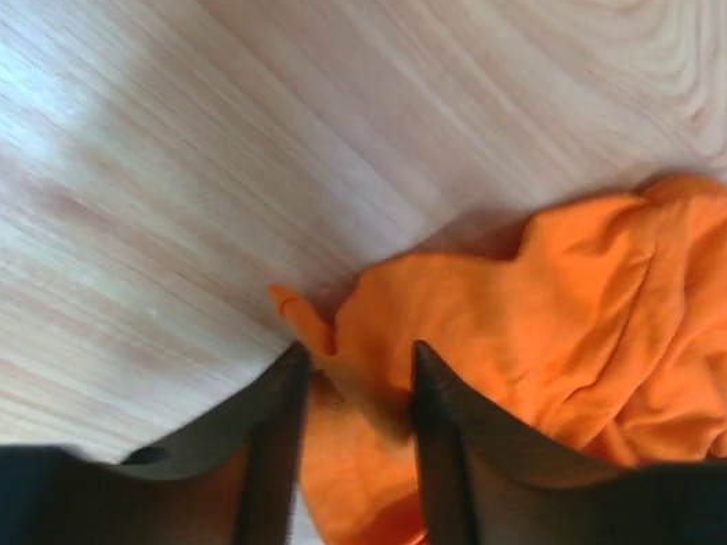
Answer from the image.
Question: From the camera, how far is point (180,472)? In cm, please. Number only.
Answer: 6.4

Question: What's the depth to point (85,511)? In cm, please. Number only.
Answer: 3.8

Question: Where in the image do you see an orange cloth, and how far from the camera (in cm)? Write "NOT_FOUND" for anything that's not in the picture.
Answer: (574,321), 17.0 centimeters

